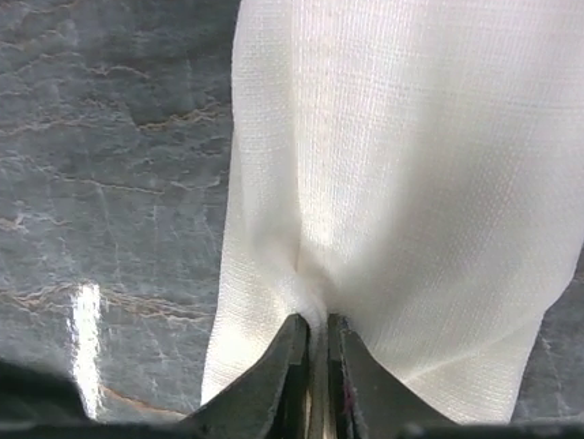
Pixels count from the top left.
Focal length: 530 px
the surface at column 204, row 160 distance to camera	152 mm.
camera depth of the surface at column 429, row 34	121 mm.
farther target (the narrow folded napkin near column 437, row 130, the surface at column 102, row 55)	The surface at column 102, row 55.
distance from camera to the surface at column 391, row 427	73 mm.
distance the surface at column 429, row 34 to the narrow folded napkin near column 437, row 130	22 mm.
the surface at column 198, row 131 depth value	149 mm.
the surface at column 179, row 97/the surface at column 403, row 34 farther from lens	The surface at column 179, row 97.
